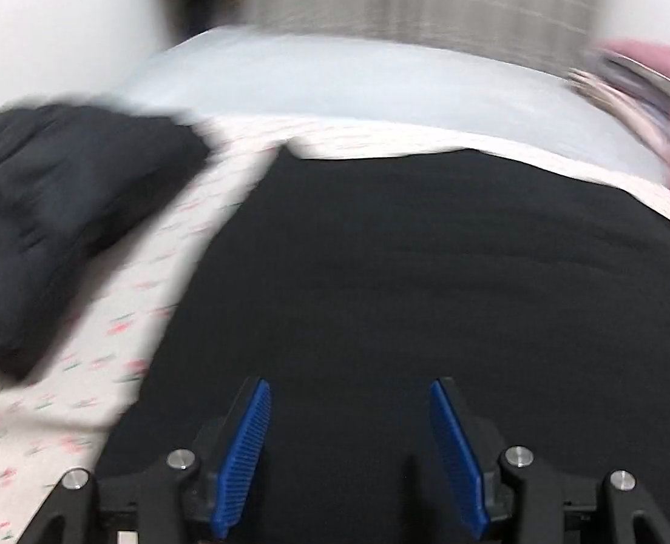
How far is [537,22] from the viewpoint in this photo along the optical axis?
1634 mm

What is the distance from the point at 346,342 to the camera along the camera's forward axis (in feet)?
0.685

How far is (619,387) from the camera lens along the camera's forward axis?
0.565 feet

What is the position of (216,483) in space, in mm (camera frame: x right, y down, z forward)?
(-26, 44, 68)

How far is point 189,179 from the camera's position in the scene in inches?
14.76

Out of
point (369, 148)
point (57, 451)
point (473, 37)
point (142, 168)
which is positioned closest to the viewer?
point (57, 451)

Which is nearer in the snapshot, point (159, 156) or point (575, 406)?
point (575, 406)

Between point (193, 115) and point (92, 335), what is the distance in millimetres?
476

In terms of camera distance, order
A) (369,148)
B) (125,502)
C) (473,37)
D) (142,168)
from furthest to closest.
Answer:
(473,37) → (369,148) → (142,168) → (125,502)

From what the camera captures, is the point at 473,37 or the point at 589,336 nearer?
the point at 589,336

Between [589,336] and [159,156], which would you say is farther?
[159,156]

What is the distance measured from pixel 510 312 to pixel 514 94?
2.694ft

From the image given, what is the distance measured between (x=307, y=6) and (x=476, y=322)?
7.334ft

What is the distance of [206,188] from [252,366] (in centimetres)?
24.0

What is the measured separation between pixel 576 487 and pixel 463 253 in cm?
20.9

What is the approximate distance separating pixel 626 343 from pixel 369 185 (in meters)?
0.247

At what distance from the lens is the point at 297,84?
703 millimetres

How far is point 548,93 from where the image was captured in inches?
34.54

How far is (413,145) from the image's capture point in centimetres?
48.9

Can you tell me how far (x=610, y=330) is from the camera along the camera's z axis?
20.3 cm

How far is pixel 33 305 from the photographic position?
194mm

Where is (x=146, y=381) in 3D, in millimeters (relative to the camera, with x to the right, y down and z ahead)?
(-114, 63, 198)

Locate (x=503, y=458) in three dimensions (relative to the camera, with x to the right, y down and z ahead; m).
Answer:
(0.038, 0.041, 0.070)
